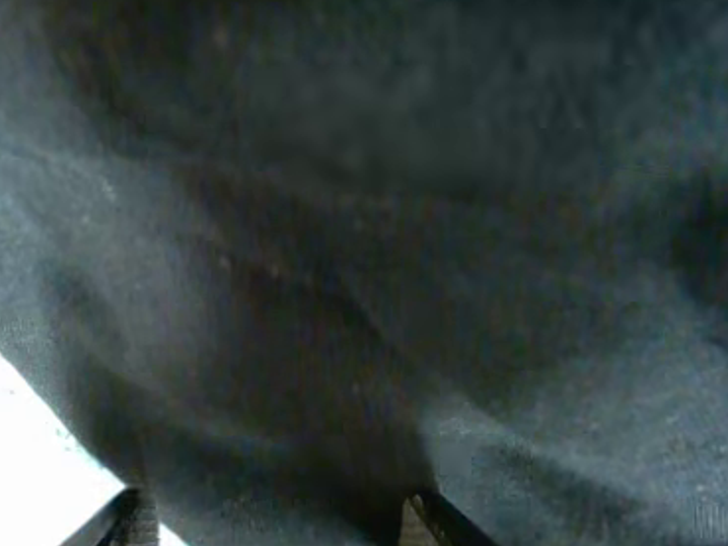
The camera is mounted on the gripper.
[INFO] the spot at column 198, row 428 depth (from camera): 9.4 cm
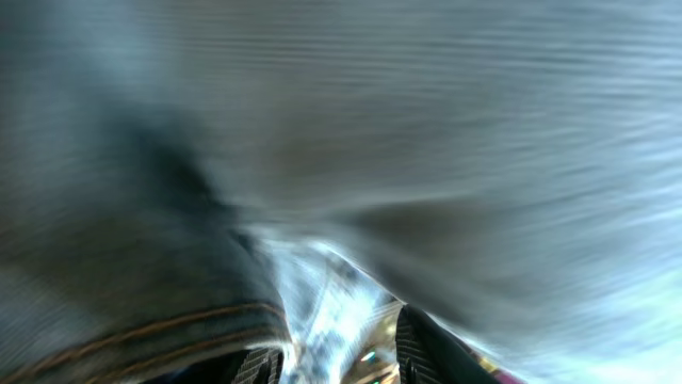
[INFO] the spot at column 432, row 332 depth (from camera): 7.2 cm
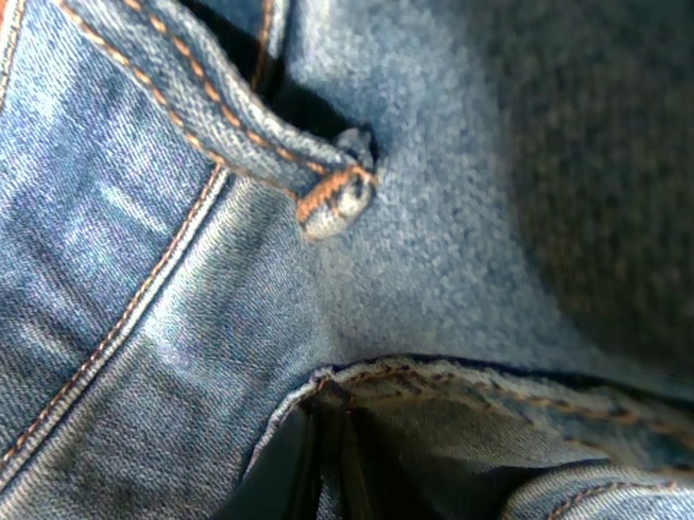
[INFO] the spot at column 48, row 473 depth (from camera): 10.7 cm
